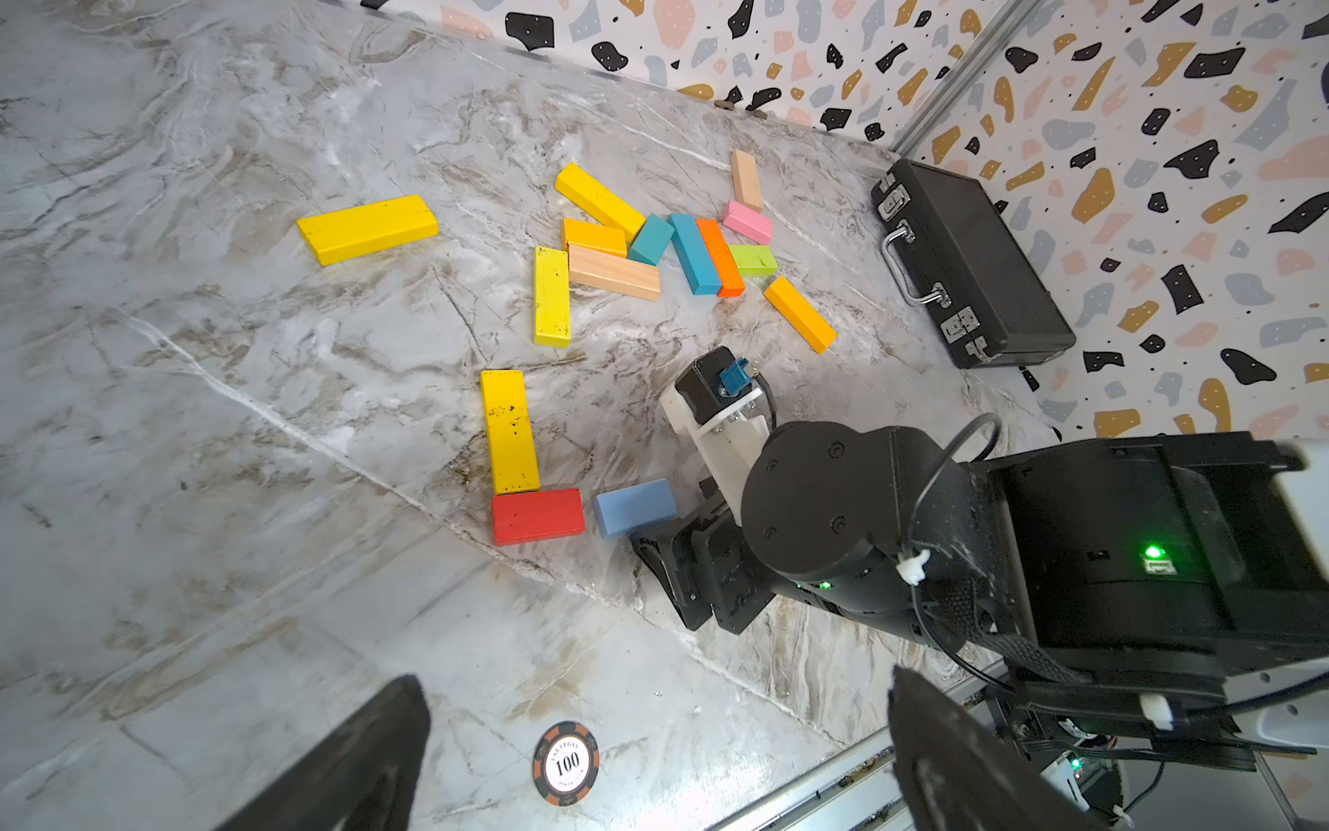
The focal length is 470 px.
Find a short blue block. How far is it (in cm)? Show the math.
Position in the image: (639, 506)
Edge pixels: (596, 518), (673, 497)
Size in the image = √((673 − 596)² + (518 − 497)²) = 80 px
Physical size ≈ 6.3 cm
Depth = focal length × physical size / size in the image = 470 × 6.3 / 80 = 37.0 cm
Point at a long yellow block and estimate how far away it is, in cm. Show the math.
Position in the image: (592, 197)
Edge pixels: (560, 172), (638, 231)
Size in the image = √((638 − 560)² + (231 − 172)²) = 98 px
Physical size ≈ 9.2 cm
Depth = focal length × physical size / size in the image = 470 × 9.2 / 98 = 44.1 cm
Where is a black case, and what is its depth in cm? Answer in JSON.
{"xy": [994, 313], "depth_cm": 57.9}
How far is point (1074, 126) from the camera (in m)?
0.654
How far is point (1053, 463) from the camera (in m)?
0.181
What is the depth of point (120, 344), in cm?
27.5
